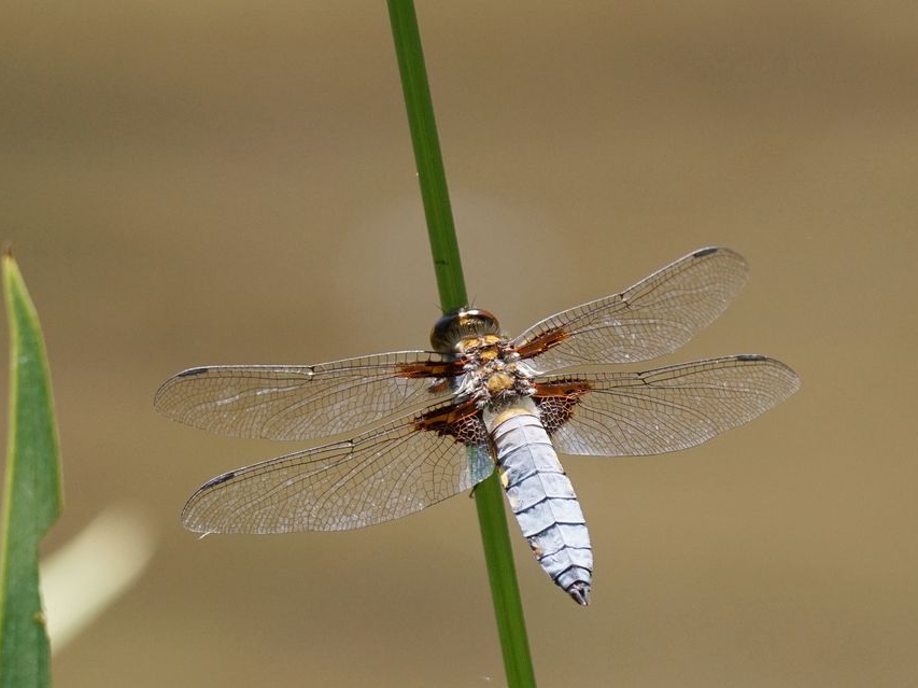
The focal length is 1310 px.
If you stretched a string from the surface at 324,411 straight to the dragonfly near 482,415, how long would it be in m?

approx 0.018 meters

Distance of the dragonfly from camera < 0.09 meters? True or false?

False

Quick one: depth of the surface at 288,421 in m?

Roughly 0.146 meters from the viewpoint.

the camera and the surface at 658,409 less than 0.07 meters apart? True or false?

False

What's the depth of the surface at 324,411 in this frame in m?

The surface at 324,411 sits about 0.148 meters away.

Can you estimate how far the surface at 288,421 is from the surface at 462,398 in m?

My estimate is 0.020 meters.

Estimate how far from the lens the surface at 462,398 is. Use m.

Maybe 0.151 meters.

